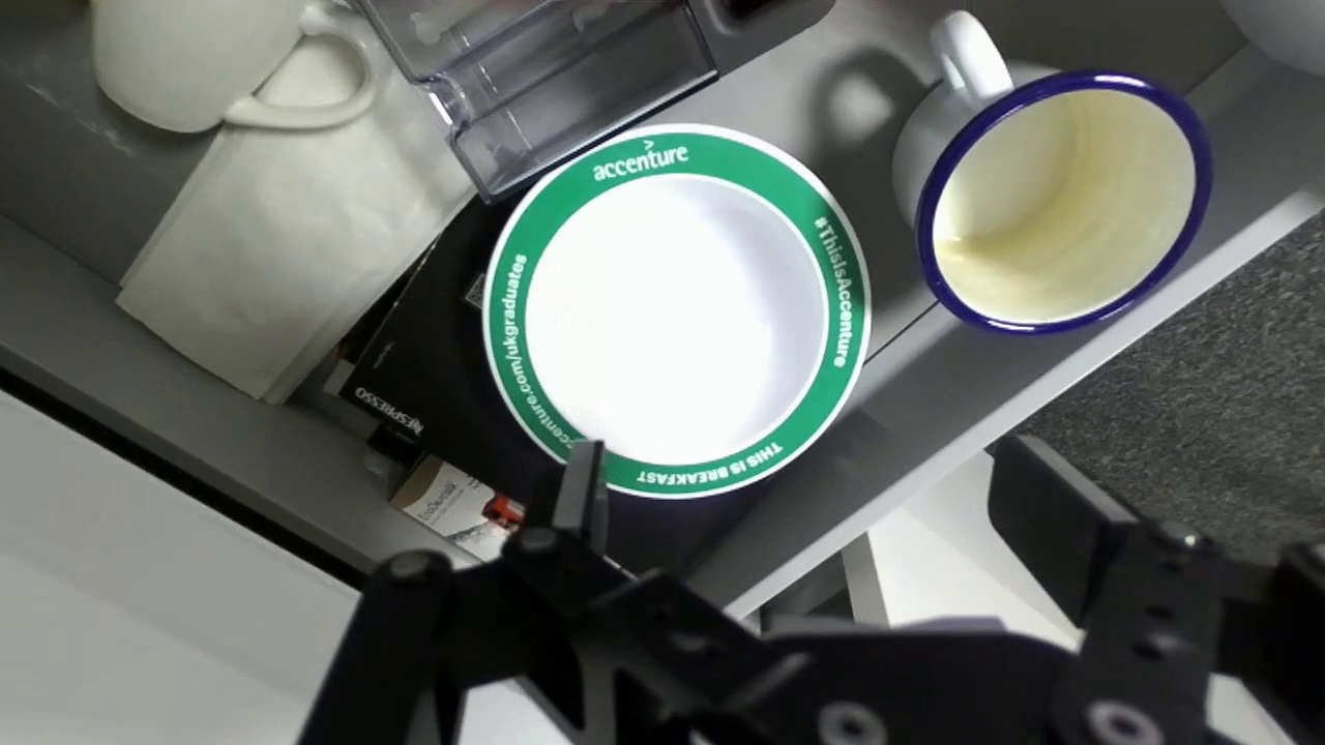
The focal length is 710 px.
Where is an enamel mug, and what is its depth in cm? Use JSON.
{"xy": [1066, 208], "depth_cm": 30.1}
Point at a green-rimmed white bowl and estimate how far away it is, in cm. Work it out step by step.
Pixel: (673, 321)
Edge pixels: (509, 410), (845, 218)
Apparent size = sqrt((845 - 509)**2 + (410 - 218)**2) = 387 px
Physical size ~ 16.5 cm
Distance from the camera = focal length * physical size / apparent size = 710 * 16.5 / 387 = 30.3 cm
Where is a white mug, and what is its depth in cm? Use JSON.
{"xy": [198, 62], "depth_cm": 26.6}
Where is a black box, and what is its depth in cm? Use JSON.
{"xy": [435, 363], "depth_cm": 34.9}
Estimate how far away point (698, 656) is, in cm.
8.3
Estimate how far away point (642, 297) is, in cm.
31.2
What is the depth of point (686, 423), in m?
0.326
